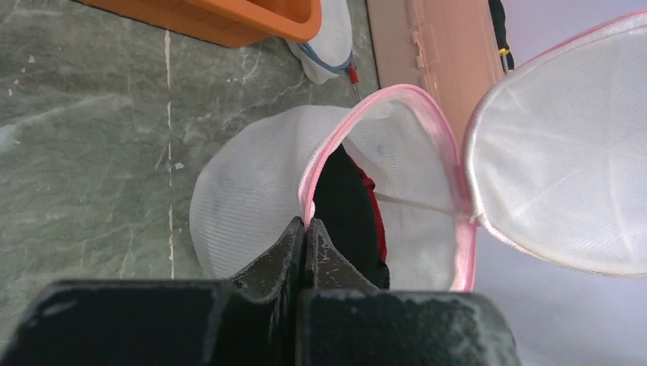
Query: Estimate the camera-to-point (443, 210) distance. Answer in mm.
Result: 235
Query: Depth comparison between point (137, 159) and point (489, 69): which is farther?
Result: point (489, 69)
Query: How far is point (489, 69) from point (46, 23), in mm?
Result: 552
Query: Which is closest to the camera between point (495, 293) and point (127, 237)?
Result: point (127, 237)
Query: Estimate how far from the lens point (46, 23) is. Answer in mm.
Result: 249
